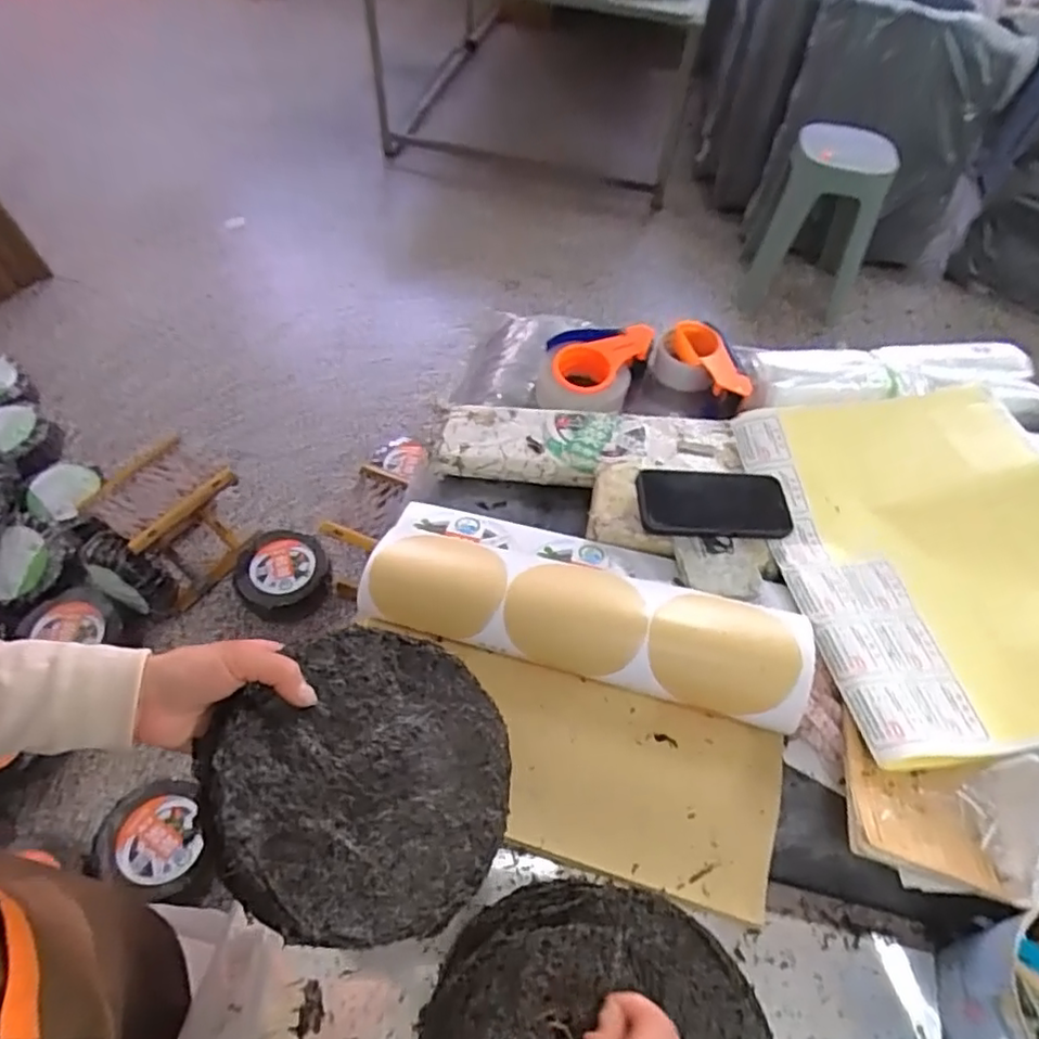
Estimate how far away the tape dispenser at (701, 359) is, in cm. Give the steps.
Edge pixels: (652, 376), (749, 376)
Real size: about 12.7 cm
Size in the image = 749 - 652 = 97 px
Focal length: about 670 px
Distance from the camera = focal length * real size / size in the image = 670 * 12.7 / 97 = 87.7 cm
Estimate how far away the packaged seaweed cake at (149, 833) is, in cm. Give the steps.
Edge pixels: (155, 780), (154, 902)
Real size: about 20.4 cm
Size in the image = sqrt((155 - 154)^2 + (902 - 780)^2) = 122 px
Distance from the camera = focal length * real size / size in the image = 670 * 20.4 / 122 = 112.0 cm
